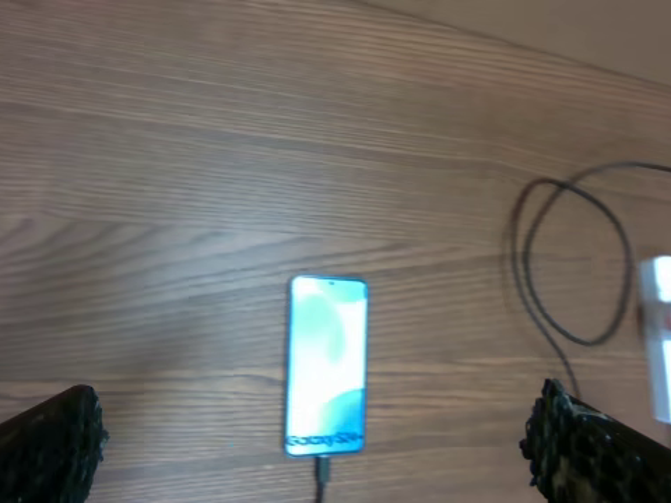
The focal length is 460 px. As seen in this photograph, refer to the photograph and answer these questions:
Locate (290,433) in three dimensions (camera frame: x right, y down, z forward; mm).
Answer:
(-39, 158, 392)

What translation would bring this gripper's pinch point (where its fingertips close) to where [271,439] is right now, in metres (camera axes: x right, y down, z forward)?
(-0.052, 0.130, 0.298)

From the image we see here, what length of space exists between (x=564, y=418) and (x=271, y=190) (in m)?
0.356

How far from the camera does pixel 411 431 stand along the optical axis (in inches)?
17.55

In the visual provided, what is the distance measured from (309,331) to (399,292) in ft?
0.343

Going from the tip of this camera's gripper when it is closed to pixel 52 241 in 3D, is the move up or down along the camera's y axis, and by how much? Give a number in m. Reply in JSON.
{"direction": "up", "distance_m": 0.042}

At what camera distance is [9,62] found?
0.349m

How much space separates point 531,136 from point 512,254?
15.2 centimetres

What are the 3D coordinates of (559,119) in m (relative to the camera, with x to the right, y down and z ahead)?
(0.283, -0.167, 0.577)

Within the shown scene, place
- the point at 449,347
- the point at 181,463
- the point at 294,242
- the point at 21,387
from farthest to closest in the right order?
the point at 449,347, the point at 294,242, the point at 181,463, the point at 21,387

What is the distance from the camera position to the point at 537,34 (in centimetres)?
54.5

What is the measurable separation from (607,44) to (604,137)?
0.115 meters

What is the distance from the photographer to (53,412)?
0.078 m

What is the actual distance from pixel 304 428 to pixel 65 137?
0.314 meters

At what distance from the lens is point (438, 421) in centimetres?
45.9

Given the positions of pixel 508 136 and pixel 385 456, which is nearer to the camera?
pixel 385 456

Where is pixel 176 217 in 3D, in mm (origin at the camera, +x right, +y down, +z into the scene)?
(-135, -29, 384)

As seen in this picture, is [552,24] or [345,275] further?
[552,24]

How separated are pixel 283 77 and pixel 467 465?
16.98 inches

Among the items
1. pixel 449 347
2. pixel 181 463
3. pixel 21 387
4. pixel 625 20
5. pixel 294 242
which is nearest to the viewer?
pixel 21 387

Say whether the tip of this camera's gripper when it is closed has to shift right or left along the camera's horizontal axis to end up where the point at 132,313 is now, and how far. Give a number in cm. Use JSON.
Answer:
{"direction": "left", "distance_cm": 16.1}

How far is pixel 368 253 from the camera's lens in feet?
1.477

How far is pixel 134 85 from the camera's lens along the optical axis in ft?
1.258

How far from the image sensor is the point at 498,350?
1.633 ft

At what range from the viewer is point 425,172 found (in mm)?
488

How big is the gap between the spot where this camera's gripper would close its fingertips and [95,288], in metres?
0.319
